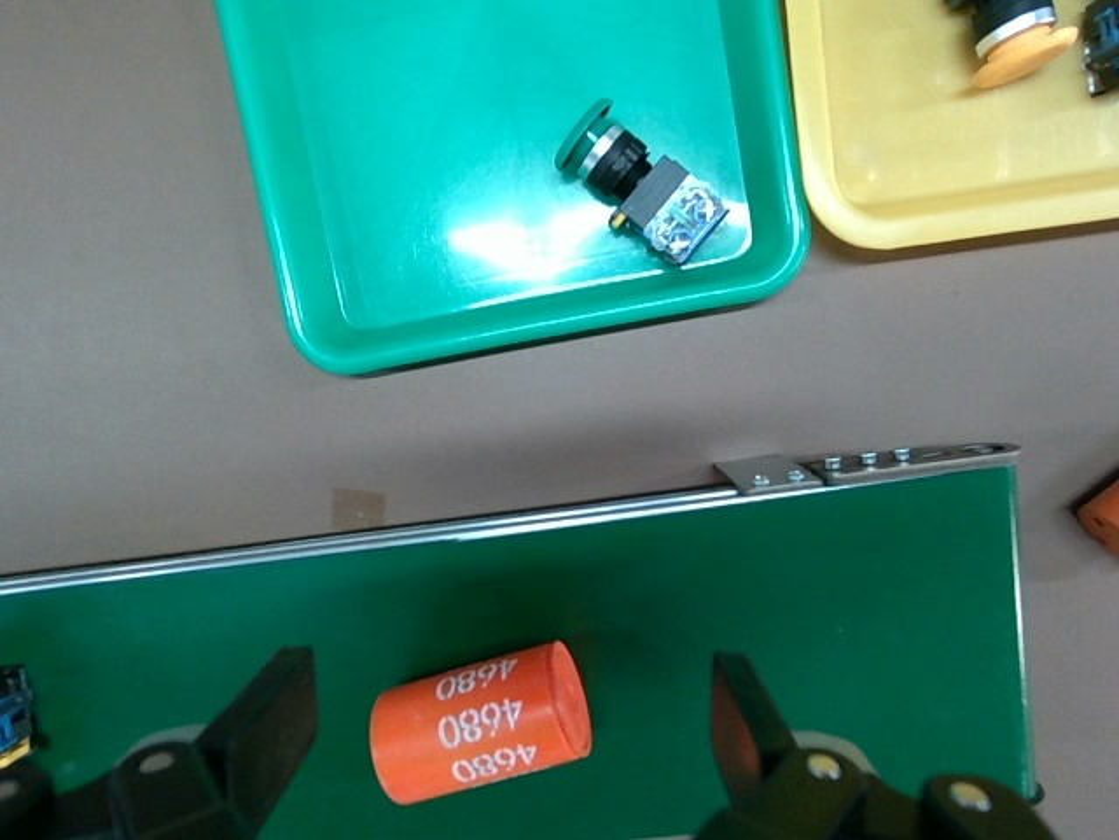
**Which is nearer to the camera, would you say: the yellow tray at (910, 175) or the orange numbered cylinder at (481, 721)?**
I'd say the orange numbered cylinder.

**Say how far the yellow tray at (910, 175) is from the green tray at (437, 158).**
23.0 centimeters or so.

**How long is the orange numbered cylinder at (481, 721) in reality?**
8.6 centimeters, roughly.

